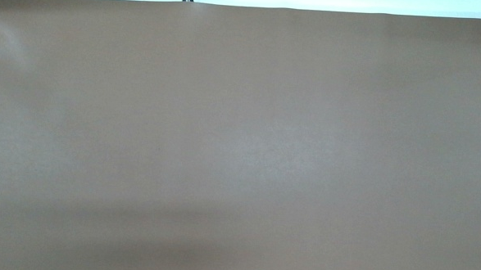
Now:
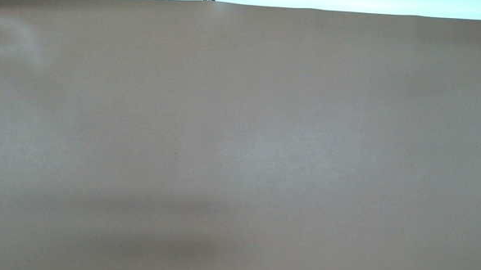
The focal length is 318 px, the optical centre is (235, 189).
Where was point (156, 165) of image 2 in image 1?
[140, 161]
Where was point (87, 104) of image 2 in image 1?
[72, 103]
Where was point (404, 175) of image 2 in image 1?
[377, 164]
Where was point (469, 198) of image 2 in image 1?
[438, 184]
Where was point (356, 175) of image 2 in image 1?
[333, 165]
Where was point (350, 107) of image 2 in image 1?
[325, 101]
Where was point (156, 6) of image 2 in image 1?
[137, 7]
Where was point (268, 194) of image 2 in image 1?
[249, 185]
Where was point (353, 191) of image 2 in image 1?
[330, 180]
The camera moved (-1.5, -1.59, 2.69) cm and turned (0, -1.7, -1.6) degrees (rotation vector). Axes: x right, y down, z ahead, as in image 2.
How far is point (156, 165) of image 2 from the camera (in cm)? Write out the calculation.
In image 1: (140, 161)
Lens distortion: small
With the camera's turn undone = (140, 161) rotated by (0, 1.7, 1.6) degrees = (151, 159)
Disparity in y = 159 − 165 = -6 px, too small to triangulate
Depth ≈ 60.0 cm
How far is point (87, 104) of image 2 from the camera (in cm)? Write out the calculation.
In image 1: (72, 103)
Lens distortion: small
With the camera's turn undone = (72, 103) rotated by (0, 1.7, 1.6) degrees = (86, 100)
Disparity in y = 100 − 104 = -4 px, too small to triangulate
Depth ≈ 59.8 cm
